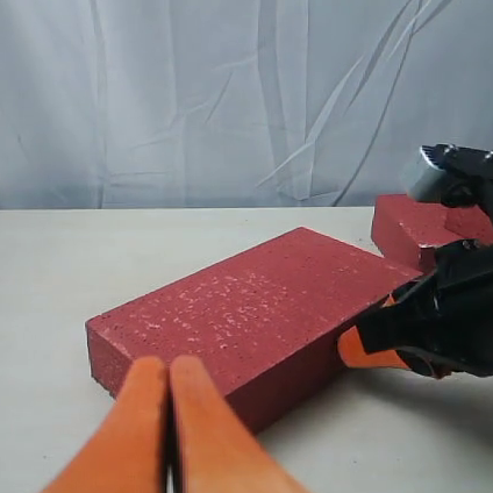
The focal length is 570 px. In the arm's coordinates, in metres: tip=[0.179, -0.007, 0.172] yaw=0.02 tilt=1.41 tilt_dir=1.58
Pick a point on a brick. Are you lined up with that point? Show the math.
Brick: at (263, 315)
Spot straight below the gripper: below the image
Offset right in the image ≈ 0.073 m
Offset up in the image ≈ 0.237 m
Image right, in the arm's axes = (cos(yaw), sin(yaw)) = (cos(0.02), sin(0.02)) = (1.000, 0.020)
Image up, in the arm's axes = (-sin(yaw), cos(yaw)) = (-0.020, 1.000)
Move = offset right * image right + offset up * image up = 0.073 * (1.000, 0.020) + 0.237 * (-0.020, 1.000) = (0.068, 0.238) m
New position = tip + move = (0.179, -0.007) + (0.068, 0.238) = (0.247, 0.231) m
Length of the move = sqrt(0.068^2 + 0.238^2) = 0.248 m
Lined up (within 0.02 m)? 0.248 >= 0.02, so no
